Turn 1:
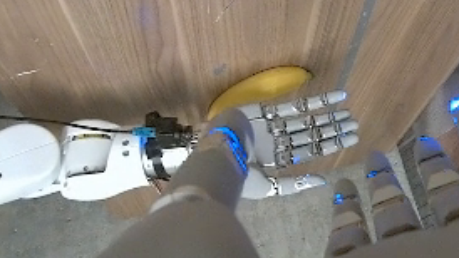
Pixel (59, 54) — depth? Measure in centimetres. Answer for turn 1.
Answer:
Seen from the camera, pixel (59, 54) lies at a depth of 47.5 cm.
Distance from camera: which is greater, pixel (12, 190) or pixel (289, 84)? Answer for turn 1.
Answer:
Comparing how far pixel (12, 190) and pixel (289, 84) are from the camera, the farther is pixel (289, 84).
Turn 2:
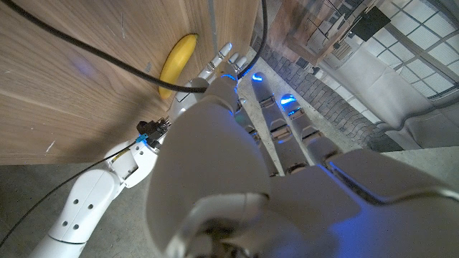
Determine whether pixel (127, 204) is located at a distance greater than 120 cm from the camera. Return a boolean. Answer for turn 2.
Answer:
False
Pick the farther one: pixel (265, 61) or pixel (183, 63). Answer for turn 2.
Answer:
For pixel (265, 61) versus pixel (183, 63), the deeper object is pixel (265, 61).
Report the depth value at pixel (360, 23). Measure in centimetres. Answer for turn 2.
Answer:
Pixel (360, 23) sits 46.8 cm from the camera.
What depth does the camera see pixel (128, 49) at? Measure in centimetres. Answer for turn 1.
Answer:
The depth of pixel (128, 49) is 48.5 cm.
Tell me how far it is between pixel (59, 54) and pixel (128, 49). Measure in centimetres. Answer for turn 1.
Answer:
In the real scene, pixel (59, 54) and pixel (128, 49) are separated by 7.2 cm, point to point.
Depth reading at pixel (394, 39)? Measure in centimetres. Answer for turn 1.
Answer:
Pixel (394, 39) lies at roughly 56.1 cm from the camera.
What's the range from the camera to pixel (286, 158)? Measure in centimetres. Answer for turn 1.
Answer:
The distance between the lens and pixel (286, 158) is 52.9 cm.
